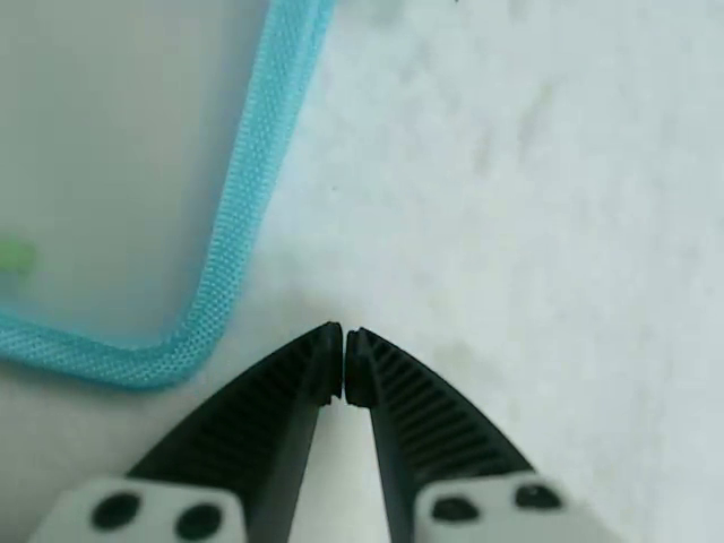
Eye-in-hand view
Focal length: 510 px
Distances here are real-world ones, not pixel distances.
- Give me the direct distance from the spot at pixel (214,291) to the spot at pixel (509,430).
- Best guess: 8.7 cm.
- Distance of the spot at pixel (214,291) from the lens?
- 13.1 cm.
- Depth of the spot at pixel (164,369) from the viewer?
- The spot at pixel (164,369) sits about 13.0 cm away.
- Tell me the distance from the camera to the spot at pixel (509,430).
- 13.9 cm from the camera.
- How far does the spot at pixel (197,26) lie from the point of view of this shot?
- 13.9 cm.
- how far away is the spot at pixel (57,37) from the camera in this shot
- Somewhere near 13.7 cm.
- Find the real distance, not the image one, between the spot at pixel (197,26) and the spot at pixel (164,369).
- Around 9.2 cm, point to point.
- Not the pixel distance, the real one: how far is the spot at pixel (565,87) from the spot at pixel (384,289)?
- I get 7.8 cm.
